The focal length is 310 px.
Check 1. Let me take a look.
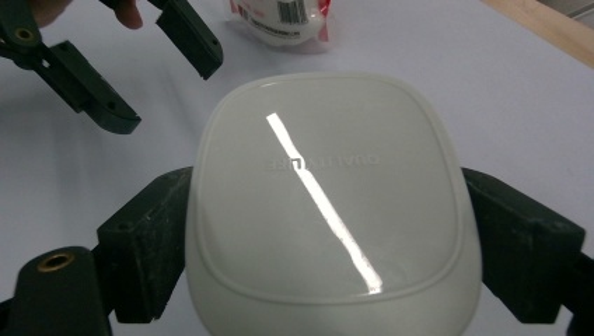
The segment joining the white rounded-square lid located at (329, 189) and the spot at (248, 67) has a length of 9 inches.
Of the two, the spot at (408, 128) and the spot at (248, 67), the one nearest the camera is the spot at (408, 128).
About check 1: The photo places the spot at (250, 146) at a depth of 3 inches.
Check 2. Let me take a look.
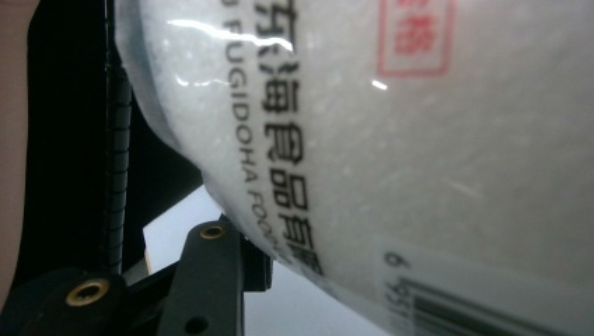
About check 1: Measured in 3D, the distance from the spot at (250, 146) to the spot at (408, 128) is 2 inches.
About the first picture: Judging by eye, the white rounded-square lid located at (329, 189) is 3 inches from the camera.
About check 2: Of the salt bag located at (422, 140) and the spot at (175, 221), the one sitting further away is the spot at (175, 221).
